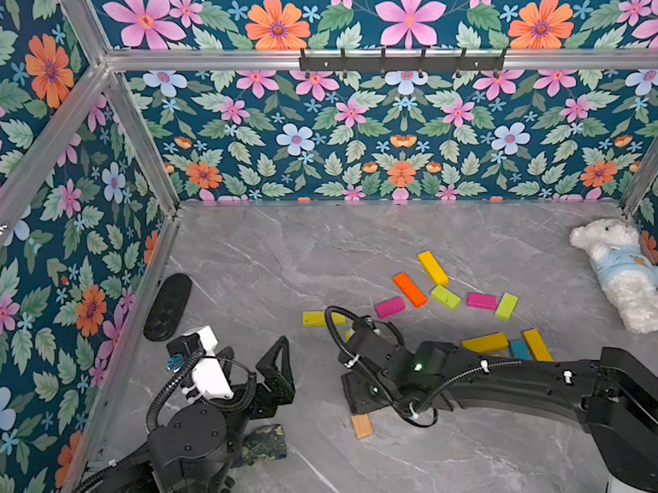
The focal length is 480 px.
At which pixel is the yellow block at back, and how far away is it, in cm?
(431, 265), 109.3 cm
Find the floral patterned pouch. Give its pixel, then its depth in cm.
(272, 442), 83.4 cm
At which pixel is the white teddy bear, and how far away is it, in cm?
(619, 258), 99.2 cm
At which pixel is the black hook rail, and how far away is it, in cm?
(463, 63), 93.3 cm
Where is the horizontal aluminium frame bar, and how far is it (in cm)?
(112, 59), 94.7 cm
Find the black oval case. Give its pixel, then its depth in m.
(170, 303), 1.008 m
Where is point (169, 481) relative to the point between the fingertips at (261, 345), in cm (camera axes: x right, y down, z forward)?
-4.3, 9.5, -19.9
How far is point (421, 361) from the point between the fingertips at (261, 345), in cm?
22.8
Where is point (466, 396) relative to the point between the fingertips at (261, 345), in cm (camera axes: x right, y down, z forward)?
26.7, 3.6, -11.8
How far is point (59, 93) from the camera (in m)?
0.852
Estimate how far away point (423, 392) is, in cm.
59.2
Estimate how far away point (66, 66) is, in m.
0.874
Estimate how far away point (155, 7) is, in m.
0.881
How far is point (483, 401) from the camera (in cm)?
54.9
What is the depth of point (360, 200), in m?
1.264
